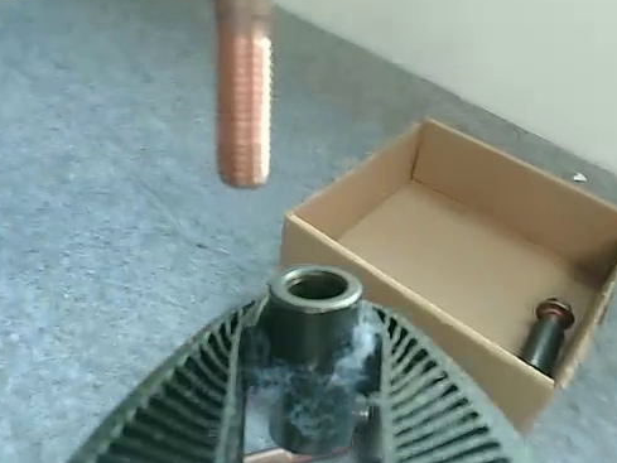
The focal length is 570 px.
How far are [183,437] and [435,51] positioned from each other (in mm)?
488

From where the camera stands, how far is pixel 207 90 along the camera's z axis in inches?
19.03

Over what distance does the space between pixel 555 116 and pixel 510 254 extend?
0.550 feet

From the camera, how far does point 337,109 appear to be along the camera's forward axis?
479mm

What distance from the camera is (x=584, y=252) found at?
1.135ft

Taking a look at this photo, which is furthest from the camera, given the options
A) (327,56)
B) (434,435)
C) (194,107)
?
(327,56)

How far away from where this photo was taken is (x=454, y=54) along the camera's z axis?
50.0 centimetres

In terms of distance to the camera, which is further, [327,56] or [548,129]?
[327,56]

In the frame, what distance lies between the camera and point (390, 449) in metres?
0.09

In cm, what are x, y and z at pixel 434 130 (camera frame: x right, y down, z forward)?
(8.5, -6.8, 37.4)

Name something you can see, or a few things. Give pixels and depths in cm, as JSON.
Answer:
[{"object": "black sleeve", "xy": [312, 308], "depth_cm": 10.2}]

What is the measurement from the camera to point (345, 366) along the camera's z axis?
0.352 feet

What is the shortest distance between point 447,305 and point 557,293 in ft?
0.23

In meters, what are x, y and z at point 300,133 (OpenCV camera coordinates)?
(-0.006, -0.078, 0.447)

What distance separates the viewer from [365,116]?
47.4 cm

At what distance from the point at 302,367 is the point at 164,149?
337 mm

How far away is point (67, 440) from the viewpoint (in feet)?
0.84

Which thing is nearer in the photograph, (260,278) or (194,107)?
(260,278)
